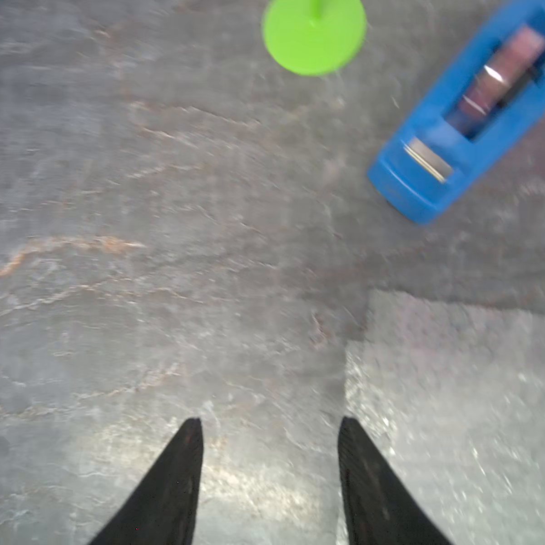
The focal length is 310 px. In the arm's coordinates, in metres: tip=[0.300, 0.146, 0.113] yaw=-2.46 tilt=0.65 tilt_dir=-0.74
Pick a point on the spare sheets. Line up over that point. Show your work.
Spare sheets: at (513, 400)
Where the gripper would land: (286, 381)
Gap right in the picture ≈ 0.133 m
Gap up in the picture ≈ -0.006 m
Picture right, in the arm's axes = (cos(yaw), sin(yaw)) = (cos(-2.46), sin(-2.46)) = (-0.777, -0.630)
Picture up, in the arm's axes = (-sin(yaw), cos(yaw)) = (0.630, -0.777)
Move = gap right × picture right + gap up × picture up = 0.133 × (-0.777, -0.630) + (-0.006) × (0.630, -0.777) = (-0.107, -0.079) m
New position = tip + move = (0.300, 0.146) + (-0.107, -0.079) = (0.193, 0.067) m
Length of the move = √((-0.107)² + (-0.079)²) = 0.133 m
Lined up before the move (within 0.02 m)? 0.133 ≥ 0.02, so no
